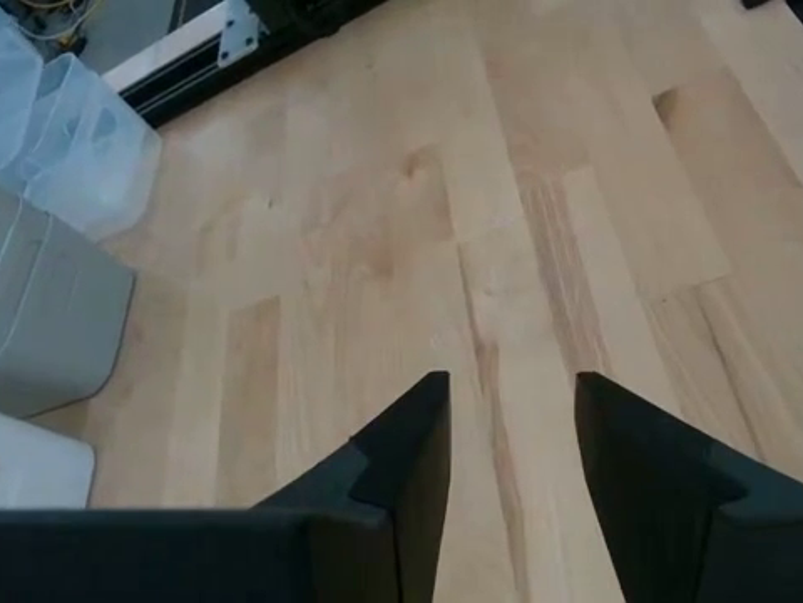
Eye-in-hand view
Looking down the gripper's axis, the fingertips are behind the grey bin at x=27, y=360 by 0.249 meters.
To line up with the grey bin at x=27, y=360, the gripper must shift left.
